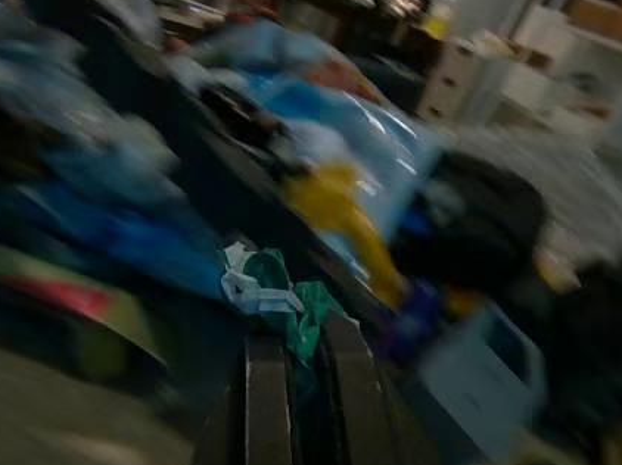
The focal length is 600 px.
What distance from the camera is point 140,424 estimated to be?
224 millimetres

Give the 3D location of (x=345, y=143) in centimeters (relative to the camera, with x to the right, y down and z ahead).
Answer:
(1.8, -4.6, 31.9)

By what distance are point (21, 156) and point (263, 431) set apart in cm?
21.2

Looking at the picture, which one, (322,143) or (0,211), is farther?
(322,143)

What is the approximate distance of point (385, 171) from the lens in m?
0.314

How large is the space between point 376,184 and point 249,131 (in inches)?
2.80

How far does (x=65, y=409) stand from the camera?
21.8 cm

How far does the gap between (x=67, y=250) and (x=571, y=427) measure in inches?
10.22

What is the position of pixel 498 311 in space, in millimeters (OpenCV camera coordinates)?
(90, 38, 300)

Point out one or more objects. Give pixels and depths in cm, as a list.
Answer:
- green scrap [279,297]: 10.3 cm

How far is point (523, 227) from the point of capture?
310mm

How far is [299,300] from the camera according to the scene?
0.340ft

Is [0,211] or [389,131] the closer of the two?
[0,211]

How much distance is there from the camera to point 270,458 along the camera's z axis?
0.072 meters

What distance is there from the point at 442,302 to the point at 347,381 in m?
0.217

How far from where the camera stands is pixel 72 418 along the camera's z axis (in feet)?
0.707

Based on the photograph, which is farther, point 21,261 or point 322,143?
point 322,143

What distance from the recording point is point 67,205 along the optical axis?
0.246 meters
